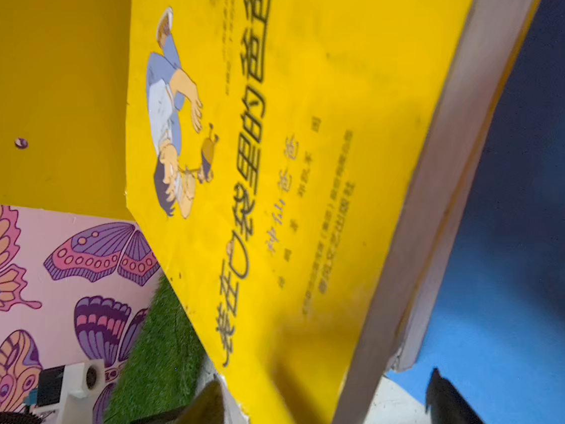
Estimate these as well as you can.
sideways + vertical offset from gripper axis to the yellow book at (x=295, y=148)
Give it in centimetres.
left 0.7 centimetres / up 5.9 centimetres
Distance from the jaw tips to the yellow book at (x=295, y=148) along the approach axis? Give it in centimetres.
2.8 centimetres
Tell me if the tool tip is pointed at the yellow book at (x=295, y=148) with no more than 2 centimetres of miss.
no
